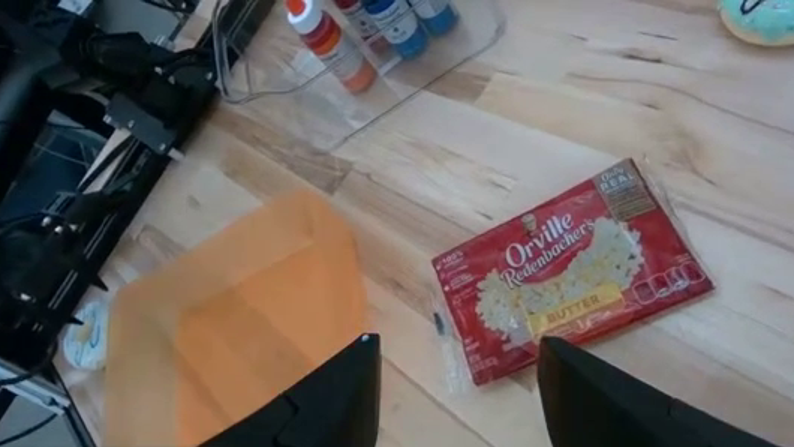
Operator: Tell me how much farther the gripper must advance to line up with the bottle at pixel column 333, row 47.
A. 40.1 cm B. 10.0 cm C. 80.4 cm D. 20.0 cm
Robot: A.
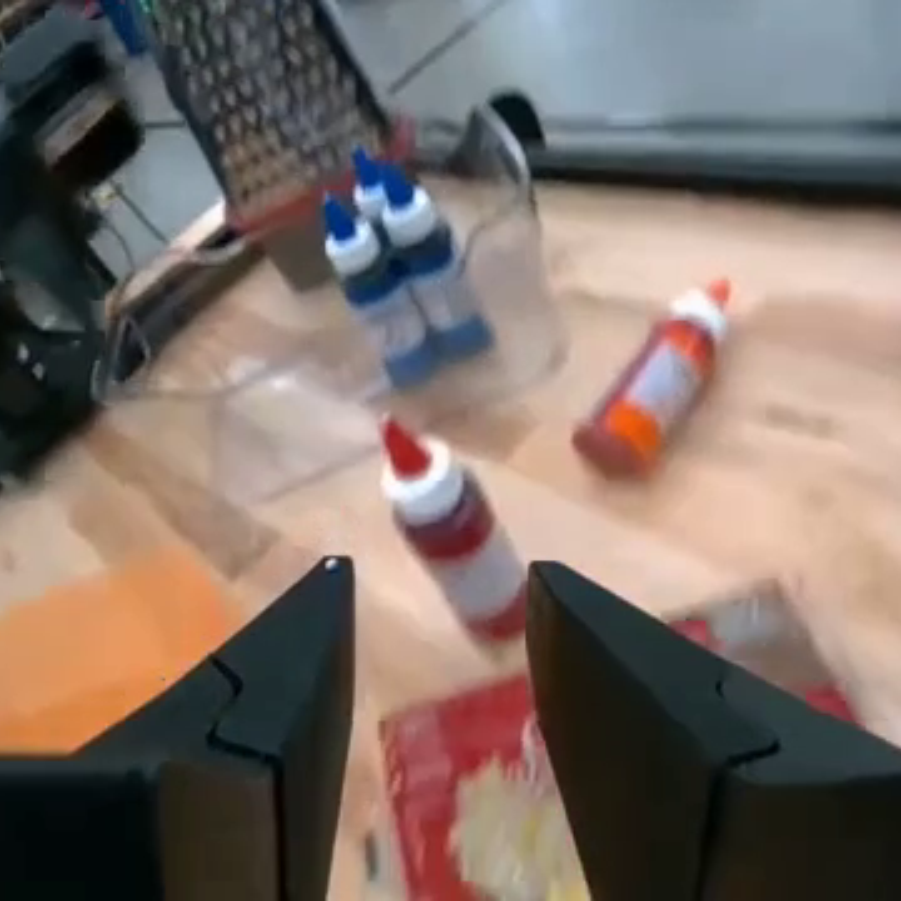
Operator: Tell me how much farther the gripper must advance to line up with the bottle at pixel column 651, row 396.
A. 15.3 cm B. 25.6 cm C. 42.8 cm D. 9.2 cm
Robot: B.
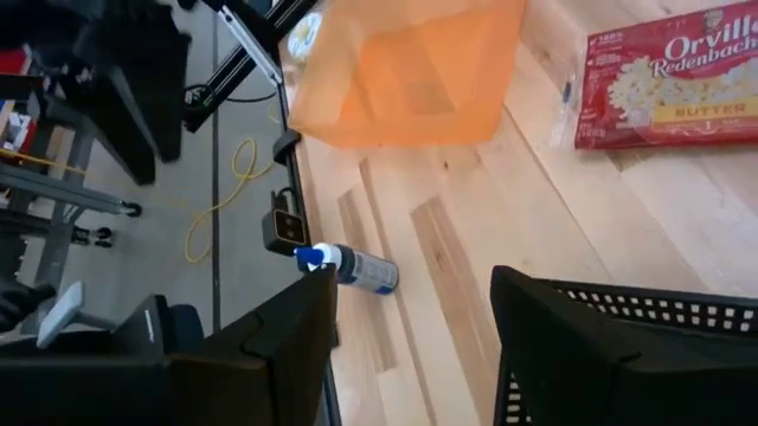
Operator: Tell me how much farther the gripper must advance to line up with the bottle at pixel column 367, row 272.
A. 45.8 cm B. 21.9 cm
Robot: B.
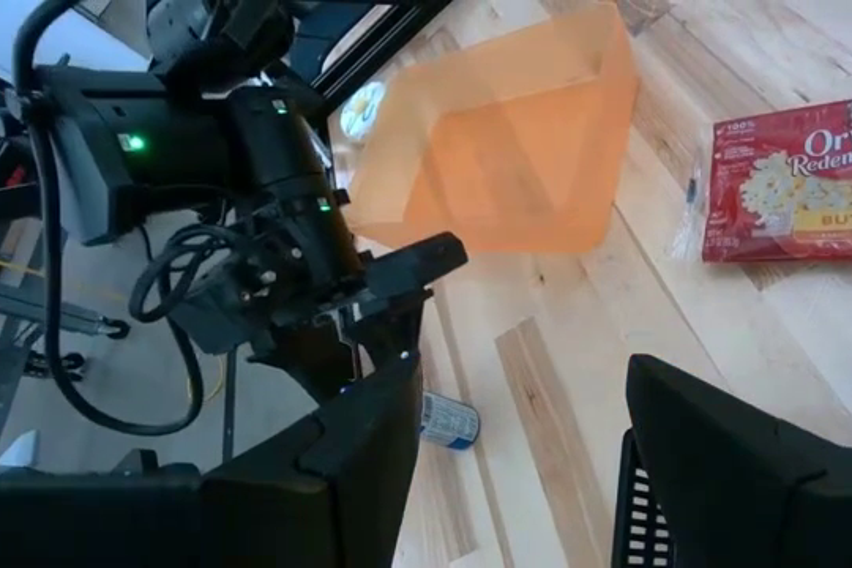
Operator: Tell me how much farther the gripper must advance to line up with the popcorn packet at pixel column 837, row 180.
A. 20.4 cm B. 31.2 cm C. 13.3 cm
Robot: A.
